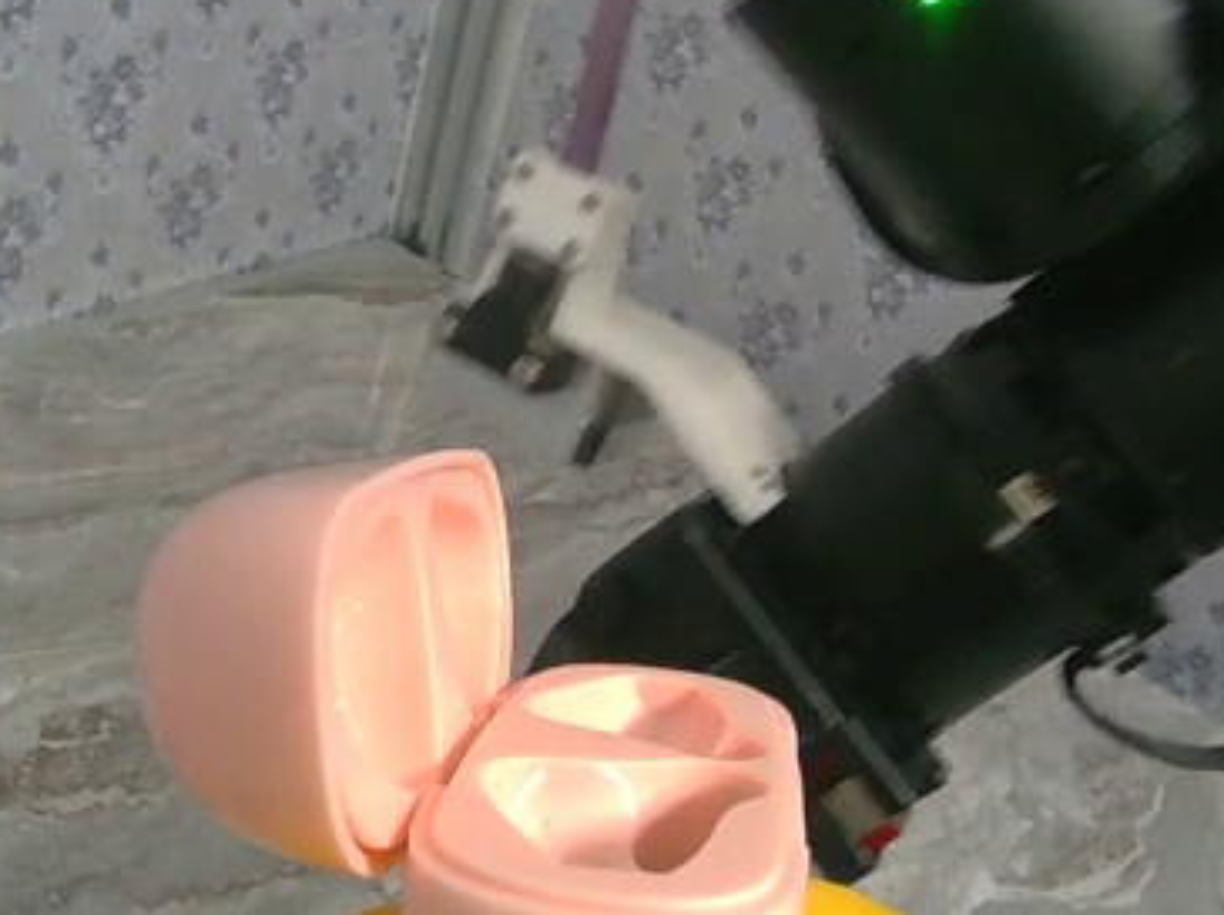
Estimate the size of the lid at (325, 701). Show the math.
Real span ≈ 1.9 cm
Edge pixels: (325, 470), (325, 866)
Span in pixels = 866 − 470 = 396 px
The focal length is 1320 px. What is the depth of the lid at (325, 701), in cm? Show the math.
Depth = focal length × real span ÷ span in pixels = 1320 × 1.9 ÷ 396 = 6.3 cm
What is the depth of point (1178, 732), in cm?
61.0
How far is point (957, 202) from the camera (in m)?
0.18
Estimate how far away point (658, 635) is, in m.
0.21
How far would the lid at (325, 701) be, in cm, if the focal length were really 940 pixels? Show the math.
Depth = focal length × real span ÷ span in pixels = 940 × 1.9 ÷ 396 = 4.5 cm
